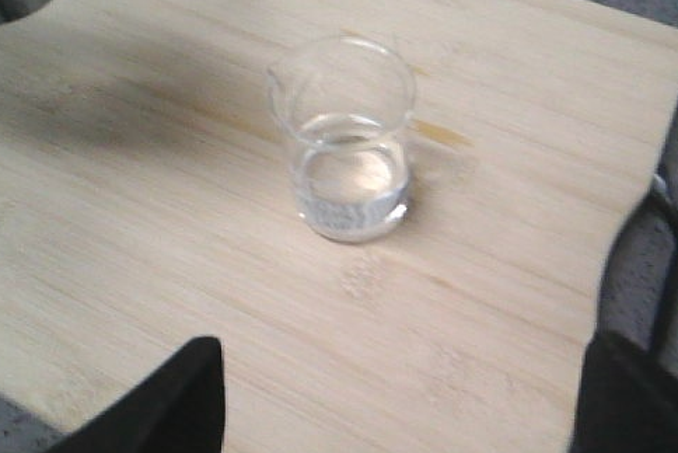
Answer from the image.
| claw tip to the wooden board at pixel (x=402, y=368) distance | 12cm |
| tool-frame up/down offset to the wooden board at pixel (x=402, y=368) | down 6cm |
